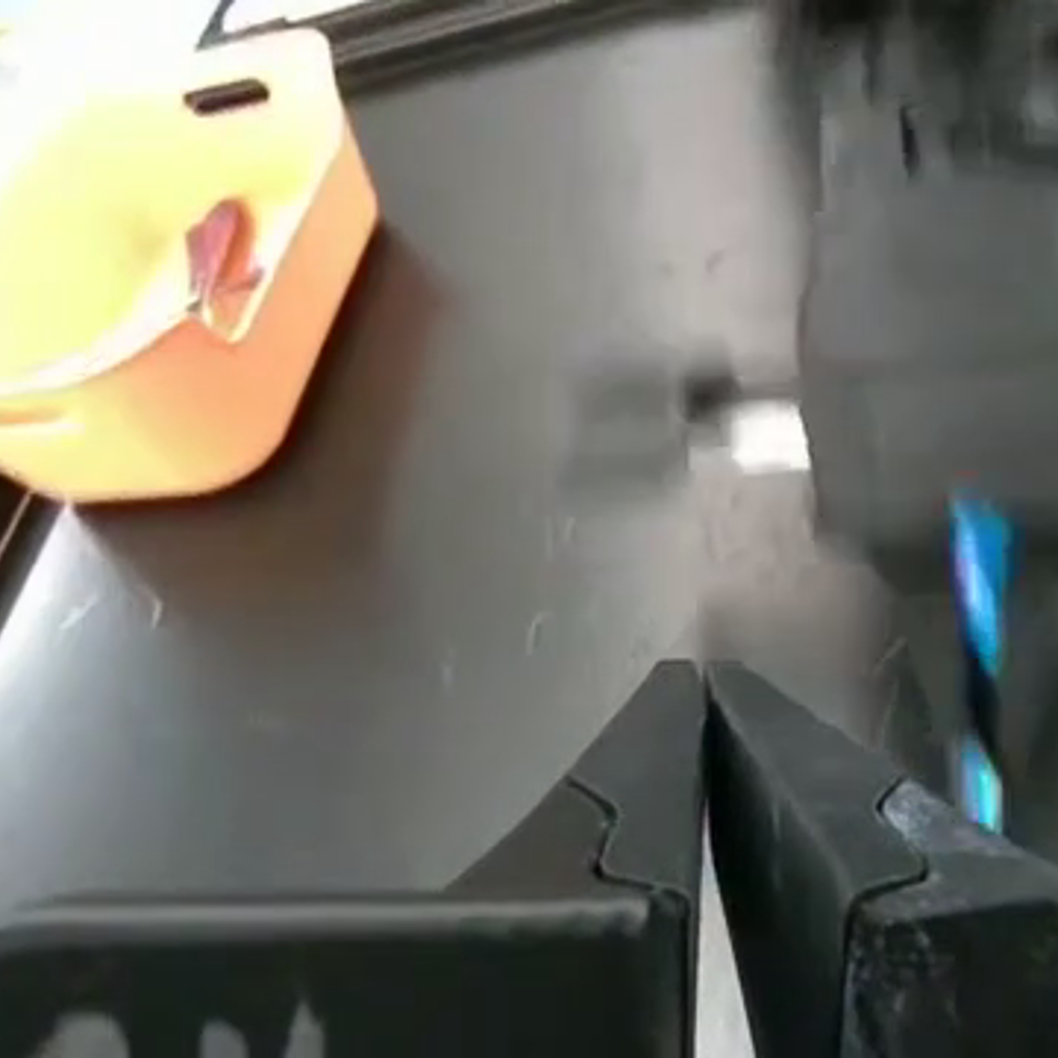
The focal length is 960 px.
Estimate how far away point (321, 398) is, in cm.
38.5
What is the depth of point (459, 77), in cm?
50.4
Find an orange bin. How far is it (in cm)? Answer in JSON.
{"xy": [95, 407], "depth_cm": 31.9}
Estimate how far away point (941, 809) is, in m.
0.07
